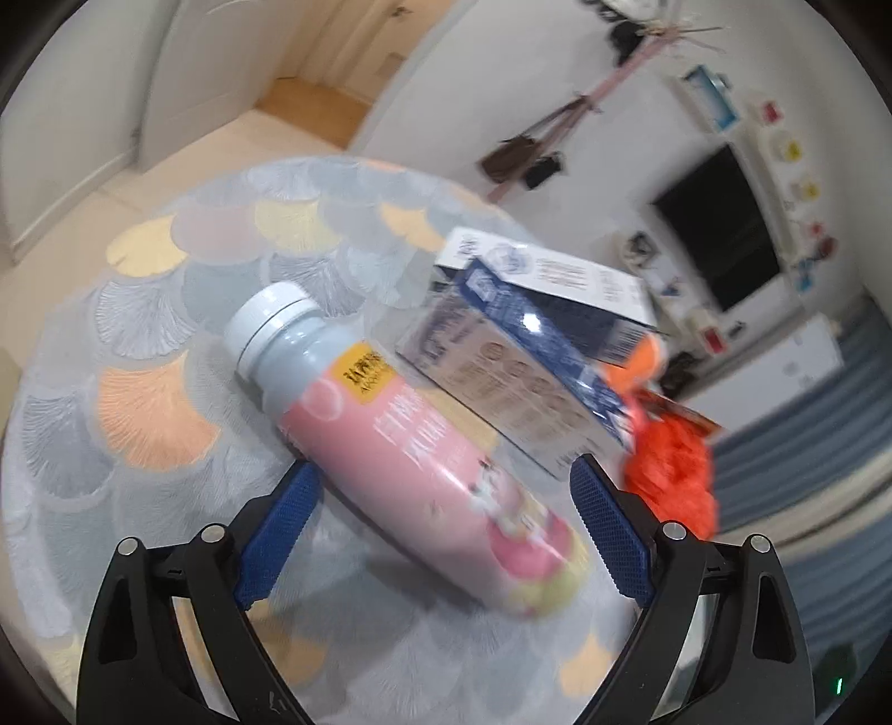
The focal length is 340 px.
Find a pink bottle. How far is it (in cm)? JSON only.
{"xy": [413, 446], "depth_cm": 10.6}
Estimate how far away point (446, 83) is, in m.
1.134
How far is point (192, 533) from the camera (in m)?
0.086
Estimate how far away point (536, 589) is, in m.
0.105
